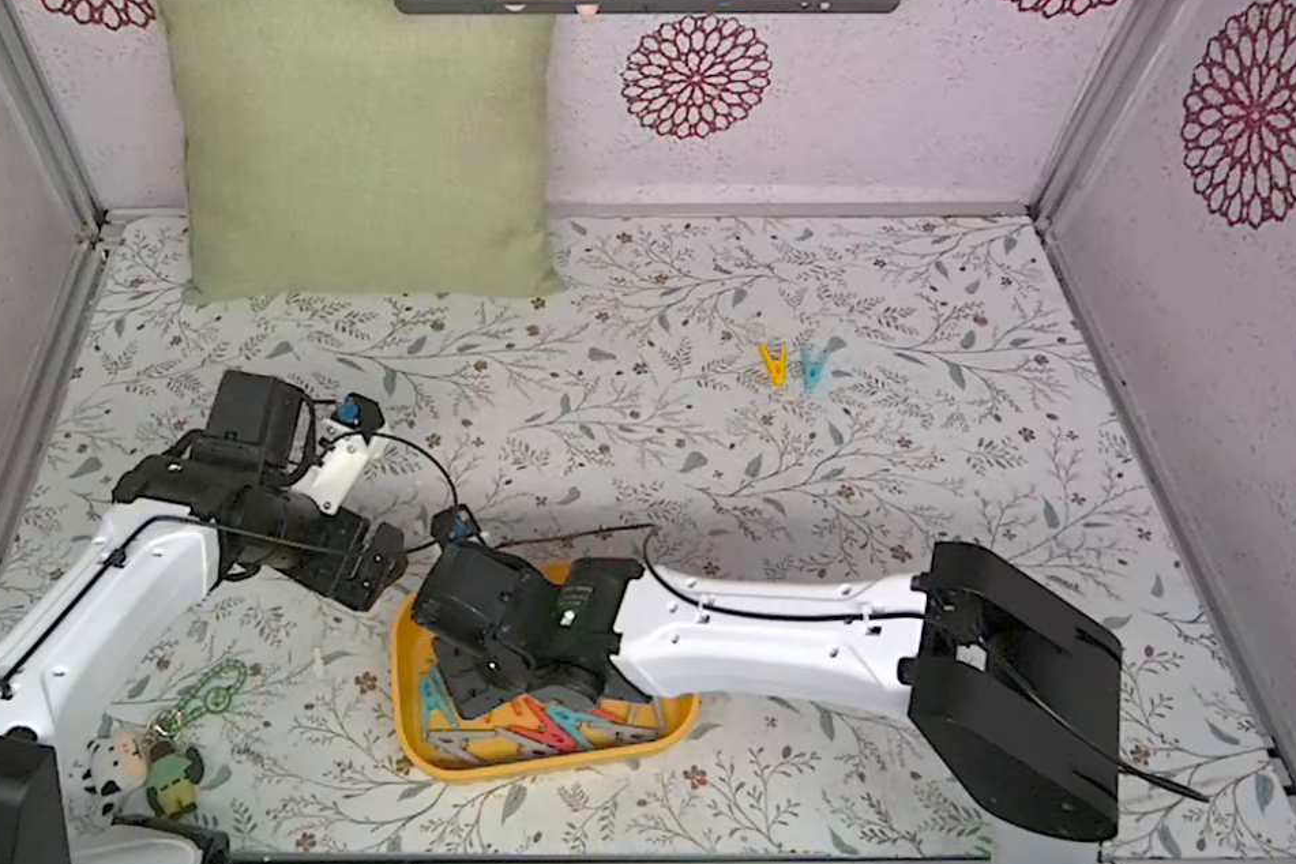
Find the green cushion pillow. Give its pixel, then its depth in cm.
(367, 117), 100.0 cm
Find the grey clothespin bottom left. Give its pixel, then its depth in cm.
(451, 740), 83.6 cm
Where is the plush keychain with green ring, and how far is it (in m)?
(149, 755), 0.825 m
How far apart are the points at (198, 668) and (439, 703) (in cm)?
21.7
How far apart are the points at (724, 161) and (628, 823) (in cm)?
75.7
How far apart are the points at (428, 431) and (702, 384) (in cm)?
29.5
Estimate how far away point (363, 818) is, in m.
0.811
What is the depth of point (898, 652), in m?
0.482
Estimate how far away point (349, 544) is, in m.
0.764
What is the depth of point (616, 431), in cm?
104.6
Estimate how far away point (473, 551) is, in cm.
66.1
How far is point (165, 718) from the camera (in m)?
0.852
